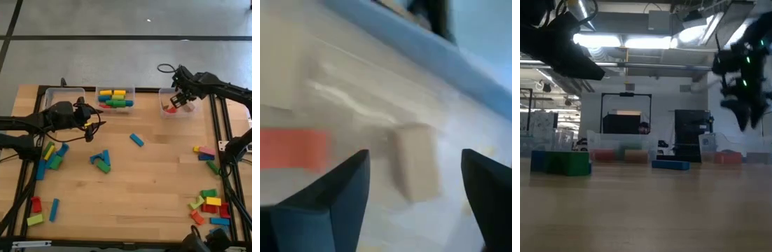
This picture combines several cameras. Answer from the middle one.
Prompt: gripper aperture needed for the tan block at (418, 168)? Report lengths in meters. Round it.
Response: approx. 0.03 m

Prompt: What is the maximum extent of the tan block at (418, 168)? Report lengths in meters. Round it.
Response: approx. 0.06 m

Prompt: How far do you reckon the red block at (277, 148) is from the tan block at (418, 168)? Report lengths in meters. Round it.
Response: approx. 0.11 m

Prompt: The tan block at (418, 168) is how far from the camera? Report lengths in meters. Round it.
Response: approx. 0.19 m

